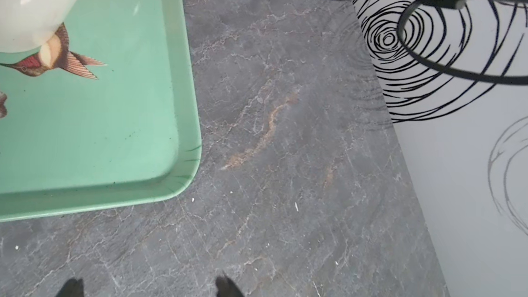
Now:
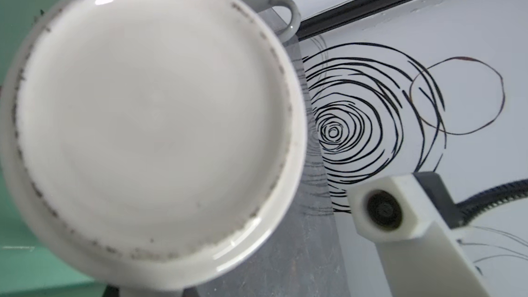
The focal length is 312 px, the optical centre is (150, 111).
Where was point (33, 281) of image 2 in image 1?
[66, 183]
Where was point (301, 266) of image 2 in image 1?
[342, 174]
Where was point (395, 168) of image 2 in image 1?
[464, 62]
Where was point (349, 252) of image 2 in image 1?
[417, 160]
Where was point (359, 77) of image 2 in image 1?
out of view
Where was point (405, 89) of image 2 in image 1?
out of view
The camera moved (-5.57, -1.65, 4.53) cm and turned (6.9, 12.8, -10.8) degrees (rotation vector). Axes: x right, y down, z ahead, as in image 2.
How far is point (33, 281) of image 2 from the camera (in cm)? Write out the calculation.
Match in image 1: (66, 183)
Lens distortion: small, but non-square pixels can throw off triangulation
Depth by eye ≈ 13.2 cm
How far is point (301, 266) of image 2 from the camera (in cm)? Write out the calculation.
Match in image 1: (342, 174)
Lens distortion: small, but non-square pixels can throw off triangulation
Depth by eye ≈ 38.6 cm
